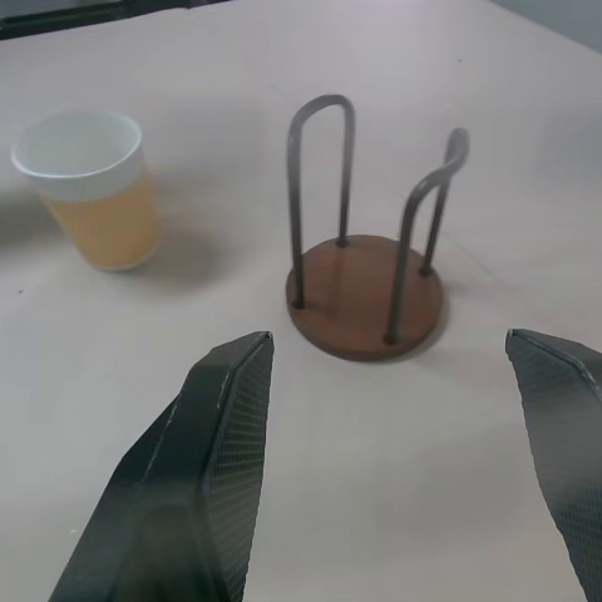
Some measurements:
the paper cup at (112, 210) width, estimated: 67 millimeters
